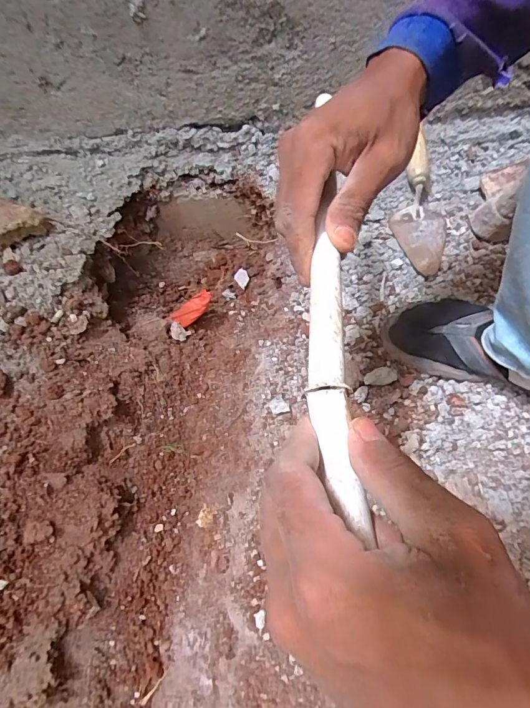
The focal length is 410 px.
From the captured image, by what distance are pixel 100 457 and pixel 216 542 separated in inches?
7.91

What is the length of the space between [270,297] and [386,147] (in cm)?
48.3

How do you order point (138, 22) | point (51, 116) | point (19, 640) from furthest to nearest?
1. point (51, 116)
2. point (138, 22)
3. point (19, 640)

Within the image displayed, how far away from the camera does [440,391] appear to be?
0.51 meters

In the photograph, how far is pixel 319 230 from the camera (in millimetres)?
275

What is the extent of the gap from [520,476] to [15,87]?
862 mm

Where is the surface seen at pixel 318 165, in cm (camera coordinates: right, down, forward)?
(3.4, -11.9, 25.7)

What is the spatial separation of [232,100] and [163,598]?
0.72m

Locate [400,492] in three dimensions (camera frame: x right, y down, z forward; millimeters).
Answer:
(55, 56, 166)

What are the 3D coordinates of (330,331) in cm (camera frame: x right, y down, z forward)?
(3.7, -1.3, 23.0)

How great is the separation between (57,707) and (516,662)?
501 millimetres

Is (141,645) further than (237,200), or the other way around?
(237,200)

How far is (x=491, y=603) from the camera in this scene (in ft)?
0.44

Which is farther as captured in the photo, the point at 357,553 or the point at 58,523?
the point at 58,523

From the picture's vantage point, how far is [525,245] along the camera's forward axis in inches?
12.80

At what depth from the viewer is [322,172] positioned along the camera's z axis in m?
0.26

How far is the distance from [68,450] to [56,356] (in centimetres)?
13.3

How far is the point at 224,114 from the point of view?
66.1 cm

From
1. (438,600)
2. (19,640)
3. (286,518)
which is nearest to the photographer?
(438,600)

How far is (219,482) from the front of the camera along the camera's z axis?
56.4cm

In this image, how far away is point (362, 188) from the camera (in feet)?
0.88

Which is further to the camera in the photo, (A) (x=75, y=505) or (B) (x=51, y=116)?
(B) (x=51, y=116)

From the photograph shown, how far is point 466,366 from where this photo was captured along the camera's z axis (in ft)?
1.64
